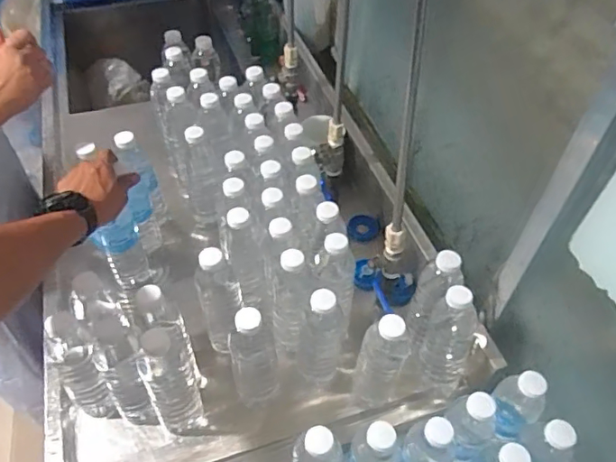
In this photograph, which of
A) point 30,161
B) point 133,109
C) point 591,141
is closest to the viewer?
point 591,141

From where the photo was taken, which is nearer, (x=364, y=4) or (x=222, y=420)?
(x=222, y=420)

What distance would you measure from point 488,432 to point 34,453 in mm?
1427

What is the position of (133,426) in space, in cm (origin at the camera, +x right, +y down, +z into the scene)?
(-24.9, 27.9, 74.1)

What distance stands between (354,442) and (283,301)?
0.227 meters

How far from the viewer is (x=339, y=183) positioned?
1.131m

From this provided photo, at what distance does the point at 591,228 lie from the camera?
0.558 meters

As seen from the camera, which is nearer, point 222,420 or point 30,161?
point 222,420

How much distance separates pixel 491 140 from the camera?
32.53 inches

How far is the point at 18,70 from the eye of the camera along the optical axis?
716 mm

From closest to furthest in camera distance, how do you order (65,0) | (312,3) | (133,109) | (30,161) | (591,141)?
(591,141) < (133,109) < (312,3) < (65,0) < (30,161)

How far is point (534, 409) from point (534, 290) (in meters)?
0.149

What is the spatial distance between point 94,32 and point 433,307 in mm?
1426

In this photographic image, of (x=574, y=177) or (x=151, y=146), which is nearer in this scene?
(x=574, y=177)

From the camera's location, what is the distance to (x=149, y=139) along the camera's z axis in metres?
1.064

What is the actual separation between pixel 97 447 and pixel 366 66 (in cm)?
87.3

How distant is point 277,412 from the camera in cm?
77.8

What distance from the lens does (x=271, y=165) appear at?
31.67 inches

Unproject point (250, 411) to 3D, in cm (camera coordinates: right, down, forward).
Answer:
(-8.5, 26.6, 76.7)

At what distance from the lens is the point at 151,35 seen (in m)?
1.630

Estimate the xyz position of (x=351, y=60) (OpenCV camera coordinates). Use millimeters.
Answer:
(101, -399, 1210)

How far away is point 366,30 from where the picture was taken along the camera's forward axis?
1141mm

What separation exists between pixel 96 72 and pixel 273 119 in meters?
0.825
